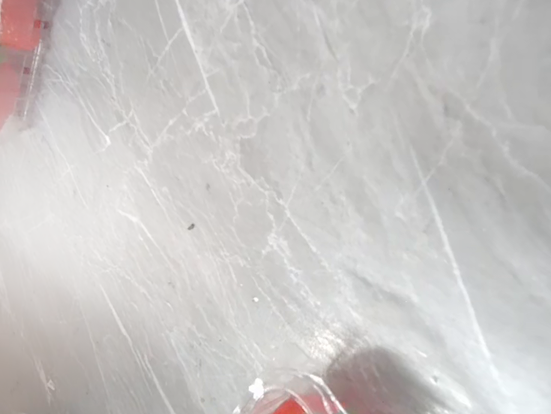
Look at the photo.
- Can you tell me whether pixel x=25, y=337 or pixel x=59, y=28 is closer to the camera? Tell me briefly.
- pixel x=59, y=28
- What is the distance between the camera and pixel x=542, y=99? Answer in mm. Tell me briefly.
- The depth is 116 mm.
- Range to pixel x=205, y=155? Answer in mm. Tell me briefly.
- The depth is 199 mm.
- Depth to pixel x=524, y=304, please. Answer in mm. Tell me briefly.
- About 122 mm from the camera.
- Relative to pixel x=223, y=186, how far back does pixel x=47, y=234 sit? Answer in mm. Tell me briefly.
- By about 94 mm.
